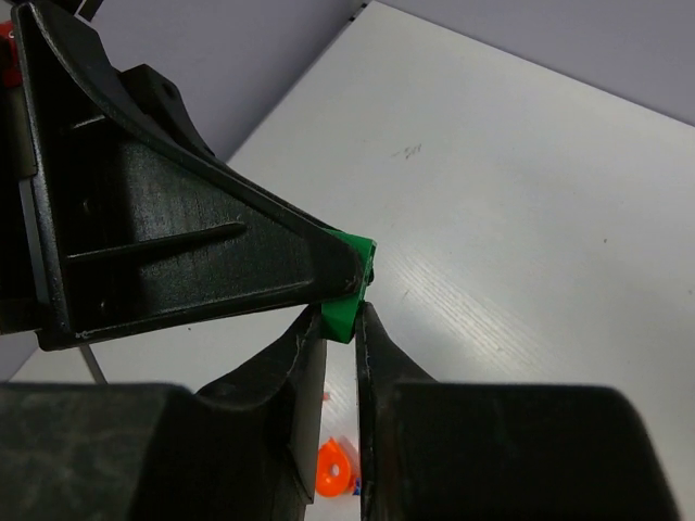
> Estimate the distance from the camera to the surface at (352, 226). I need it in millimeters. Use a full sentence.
Measured from the camera, the surface at (352, 226) is 538 millimeters away.
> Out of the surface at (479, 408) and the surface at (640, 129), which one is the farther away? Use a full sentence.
Of the surface at (479, 408) and the surface at (640, 129), the more remote from the camera is the surface at (640, 129).
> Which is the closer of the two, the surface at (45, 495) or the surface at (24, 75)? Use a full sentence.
Out of the surface at (45, 495) and the surface at (24, 75), closest to the camera is the surface at (45, 495).
